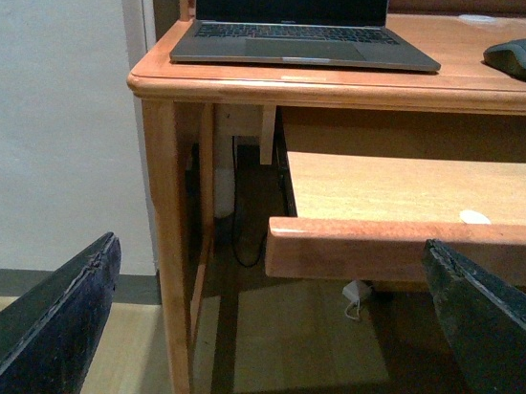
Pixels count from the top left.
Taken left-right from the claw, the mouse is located twenty-nine centimetres right.
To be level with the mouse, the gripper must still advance thirty-three centimetres.
